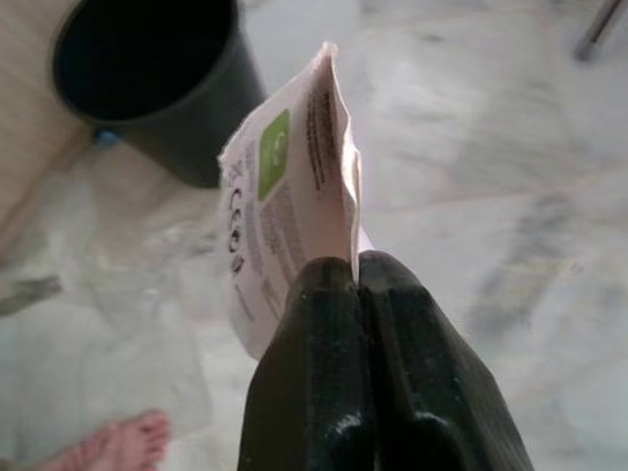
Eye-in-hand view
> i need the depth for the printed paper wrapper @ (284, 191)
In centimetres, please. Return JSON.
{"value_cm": 14.0}
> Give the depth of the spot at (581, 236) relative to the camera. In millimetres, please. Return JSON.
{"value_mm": 736}
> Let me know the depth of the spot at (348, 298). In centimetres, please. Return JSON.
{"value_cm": 7.1}
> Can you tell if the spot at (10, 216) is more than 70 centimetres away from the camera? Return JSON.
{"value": true}
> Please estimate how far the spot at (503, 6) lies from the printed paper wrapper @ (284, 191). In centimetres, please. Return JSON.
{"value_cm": 92.6}
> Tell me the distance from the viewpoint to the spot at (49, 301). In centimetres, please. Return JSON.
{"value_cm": 89.8}
